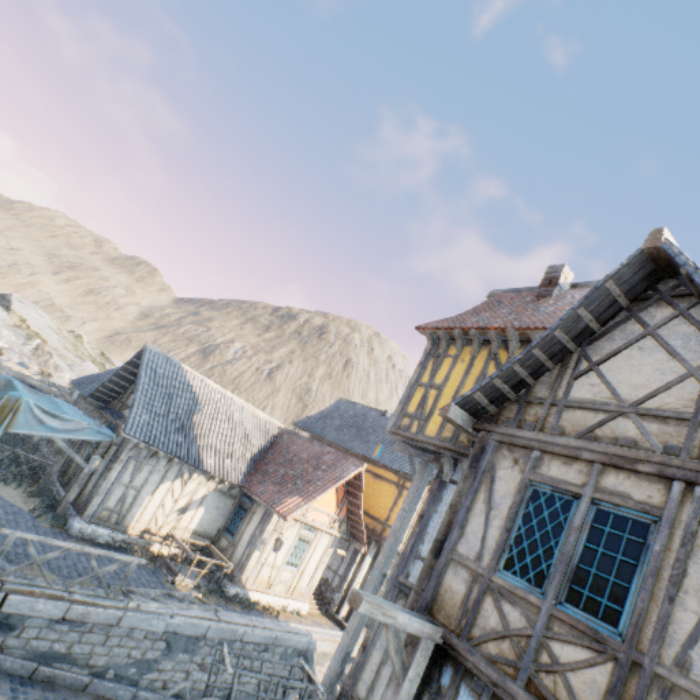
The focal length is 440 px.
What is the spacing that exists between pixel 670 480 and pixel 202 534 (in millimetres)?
15840

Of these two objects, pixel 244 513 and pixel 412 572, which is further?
pixel 244 513

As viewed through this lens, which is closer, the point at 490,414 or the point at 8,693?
the point at 490,414

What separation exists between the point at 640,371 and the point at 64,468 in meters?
18.4

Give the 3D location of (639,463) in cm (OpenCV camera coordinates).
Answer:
(337, 134, 523)

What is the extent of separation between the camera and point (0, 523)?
11.3m

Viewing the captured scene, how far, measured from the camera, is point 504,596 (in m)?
5.51

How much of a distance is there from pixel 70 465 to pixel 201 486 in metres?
5.04

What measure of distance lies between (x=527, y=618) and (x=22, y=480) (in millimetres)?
16424

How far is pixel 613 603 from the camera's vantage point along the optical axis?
15.3ft

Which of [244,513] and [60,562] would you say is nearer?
[60,562]

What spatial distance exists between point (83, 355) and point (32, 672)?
3173cm

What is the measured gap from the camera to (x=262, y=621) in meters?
13.9

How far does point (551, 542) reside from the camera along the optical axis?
18.0ft

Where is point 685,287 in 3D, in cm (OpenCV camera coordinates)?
(447, -81, 610)

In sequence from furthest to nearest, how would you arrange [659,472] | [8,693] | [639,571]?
[8,693] > [659,472] > [639,571]

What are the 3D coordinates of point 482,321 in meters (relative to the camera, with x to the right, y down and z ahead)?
(3.30, -0.68, 11.19)

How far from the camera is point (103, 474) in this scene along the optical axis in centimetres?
1405

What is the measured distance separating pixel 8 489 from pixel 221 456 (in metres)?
6.98

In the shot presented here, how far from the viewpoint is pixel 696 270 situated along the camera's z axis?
17.8 feet

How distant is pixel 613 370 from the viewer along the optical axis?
623 centimetres

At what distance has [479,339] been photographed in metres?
10.8

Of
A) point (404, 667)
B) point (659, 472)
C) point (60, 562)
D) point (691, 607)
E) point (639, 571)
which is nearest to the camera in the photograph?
point (691, 607)
